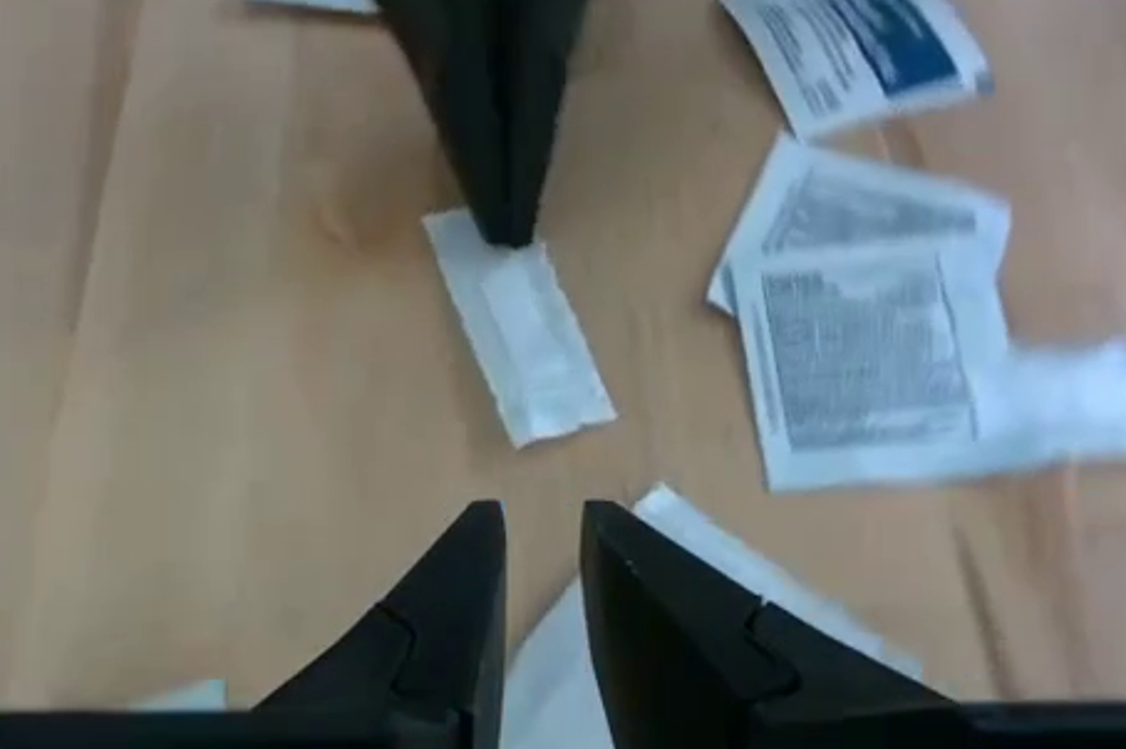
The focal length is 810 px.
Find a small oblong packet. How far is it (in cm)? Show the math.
Pixel: (519, 331)
Opposite edges: (468, 339), (567, 298)
Size in the image = sqrt((567 - 468)**2 + (339 - 298)**2) = 107 px
Real size ~ 2.2 cm
Depth = focal length * real size / size in the image = 810 * 2.2 / 107 = 16.7 cm
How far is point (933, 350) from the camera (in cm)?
15.8
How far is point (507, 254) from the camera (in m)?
0.176
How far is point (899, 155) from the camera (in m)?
0.179
